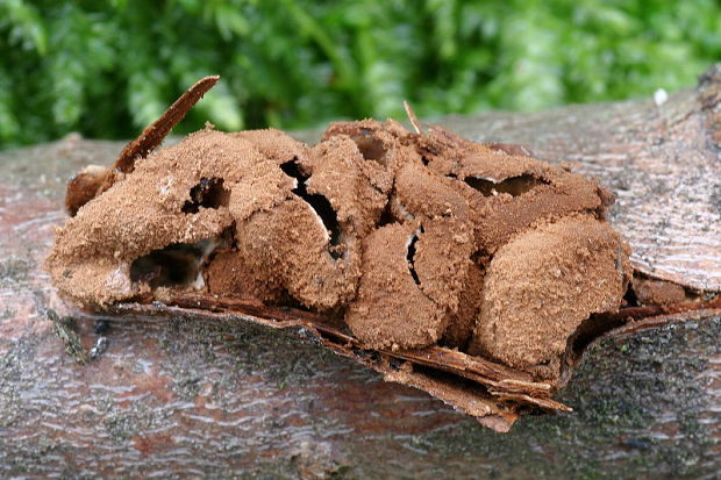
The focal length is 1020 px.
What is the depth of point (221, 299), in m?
0.055
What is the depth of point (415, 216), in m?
0.055
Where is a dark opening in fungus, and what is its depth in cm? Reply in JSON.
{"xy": [316, 207], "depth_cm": 5.5}
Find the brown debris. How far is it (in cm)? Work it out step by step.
Location: (363, 246)
Edge pixels: (75, 205), (623, 288)
Size in pixels = sqrt((623 - 75)^2 + (288 - 205)^2) = 554 px
True size ≈ 3.0 cm
Distance from the camera = focal length * true size / size in pixels = 1020 * 3.0 / 554 = 5.5 cm
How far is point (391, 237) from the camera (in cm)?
5.4
